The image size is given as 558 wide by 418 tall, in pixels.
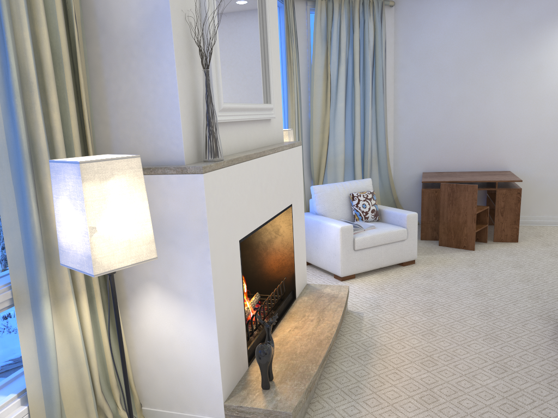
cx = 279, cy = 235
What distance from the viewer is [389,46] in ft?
17.1

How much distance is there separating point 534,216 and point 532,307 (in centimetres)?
247

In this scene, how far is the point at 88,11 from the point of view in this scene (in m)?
1.78

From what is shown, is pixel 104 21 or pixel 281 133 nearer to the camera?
pixel 104 21

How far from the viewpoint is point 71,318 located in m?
1.66

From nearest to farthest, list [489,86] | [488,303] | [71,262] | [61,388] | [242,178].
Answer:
[71,262], [61,388], [242,178], [488,303], [489,86]

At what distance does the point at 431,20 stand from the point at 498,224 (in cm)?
225

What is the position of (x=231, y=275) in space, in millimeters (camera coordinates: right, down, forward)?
(-197, 168, 2014)

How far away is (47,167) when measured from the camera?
1.55m

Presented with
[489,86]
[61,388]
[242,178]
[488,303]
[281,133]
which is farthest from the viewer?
[489,86]

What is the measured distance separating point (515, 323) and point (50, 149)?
270cm

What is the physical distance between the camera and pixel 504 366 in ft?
8.07

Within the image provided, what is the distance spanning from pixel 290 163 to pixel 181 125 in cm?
113

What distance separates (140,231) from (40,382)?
65 cm

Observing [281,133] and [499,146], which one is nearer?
[281,133]

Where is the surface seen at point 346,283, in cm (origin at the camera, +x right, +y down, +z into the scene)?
(53, 38, 376)

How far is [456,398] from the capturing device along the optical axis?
221cm

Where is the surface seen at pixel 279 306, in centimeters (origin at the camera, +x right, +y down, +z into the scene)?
(0, 41, 276)

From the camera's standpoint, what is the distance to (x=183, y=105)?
179 centimetres

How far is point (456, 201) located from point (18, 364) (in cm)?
387

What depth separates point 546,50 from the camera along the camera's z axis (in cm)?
483

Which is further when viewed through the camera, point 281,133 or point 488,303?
point 488,303

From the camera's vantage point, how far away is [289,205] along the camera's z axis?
9.29ft
